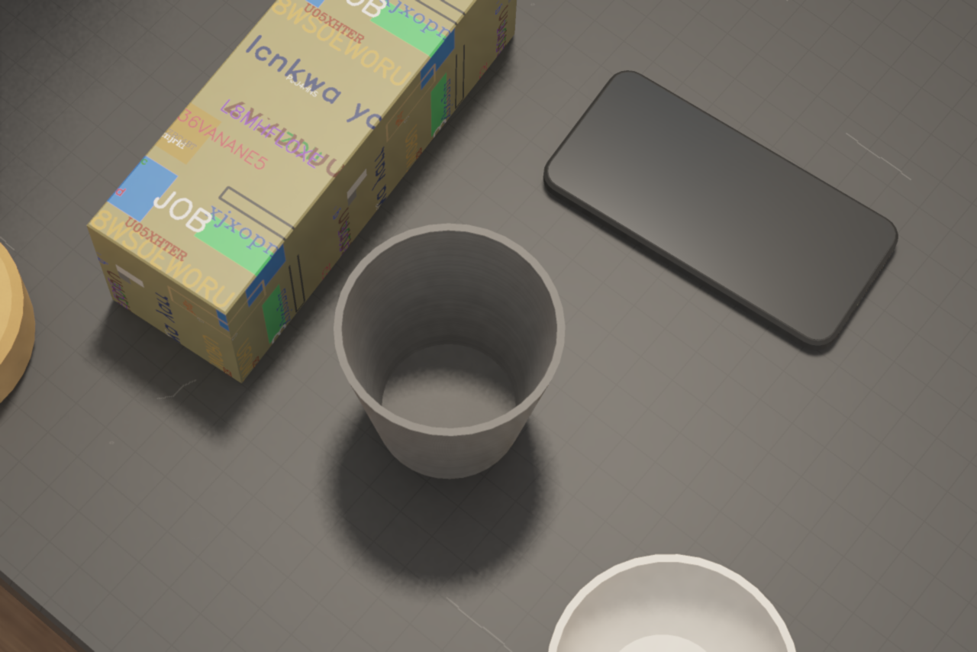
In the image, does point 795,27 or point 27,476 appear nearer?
point 27,476

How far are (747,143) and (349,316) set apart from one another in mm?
215

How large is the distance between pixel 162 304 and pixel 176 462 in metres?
0.066

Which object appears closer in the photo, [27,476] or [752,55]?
[27,476]

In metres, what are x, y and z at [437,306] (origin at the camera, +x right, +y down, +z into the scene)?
(-0.021, -0.008, 0.851)

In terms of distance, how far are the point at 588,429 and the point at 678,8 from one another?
21.0 cm

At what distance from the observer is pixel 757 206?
0.901 meters

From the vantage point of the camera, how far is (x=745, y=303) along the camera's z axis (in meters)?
0.883

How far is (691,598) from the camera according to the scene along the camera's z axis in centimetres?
82.1

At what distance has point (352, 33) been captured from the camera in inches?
33.73

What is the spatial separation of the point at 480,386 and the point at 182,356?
126 mm

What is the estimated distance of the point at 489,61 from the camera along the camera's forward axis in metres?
0.930

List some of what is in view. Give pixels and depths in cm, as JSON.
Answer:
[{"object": "phone", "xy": [721, 209], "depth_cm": 90.0}]

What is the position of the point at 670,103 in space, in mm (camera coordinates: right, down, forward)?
(80, -98, 920)

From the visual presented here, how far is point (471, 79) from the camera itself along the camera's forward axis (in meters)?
0.921

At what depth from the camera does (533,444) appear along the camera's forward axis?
0.864m

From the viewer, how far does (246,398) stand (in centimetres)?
86.9
